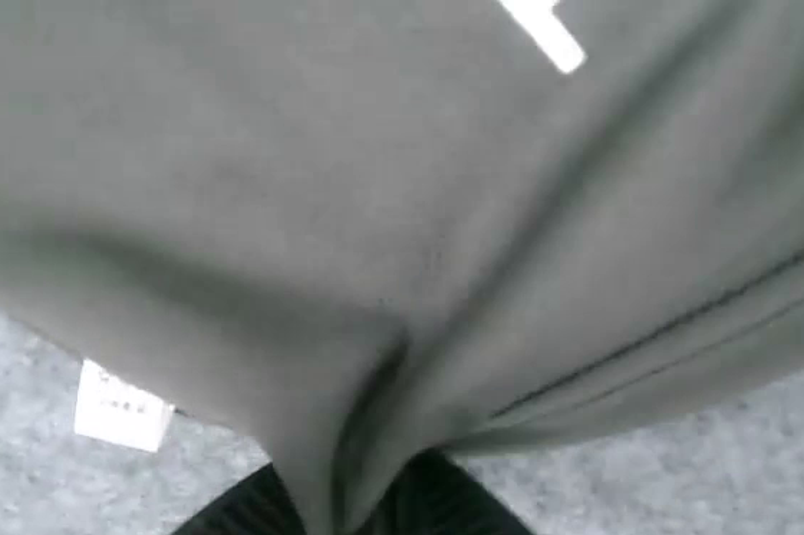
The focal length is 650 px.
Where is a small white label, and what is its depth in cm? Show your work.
Pixel: (115, 412)
Endpoints: (78, 395), (168, 425)
Size in pixels = √((168 - 78)² + (425 - 395)²) = 95 px
Actual size ≈ 1.7 cm
Distance = focal length × actual size / size in pixels = 650 × 1.7 / 95 = 11.6 cm
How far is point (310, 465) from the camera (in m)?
0.114
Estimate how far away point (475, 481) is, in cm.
11.2
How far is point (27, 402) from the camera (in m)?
0.119
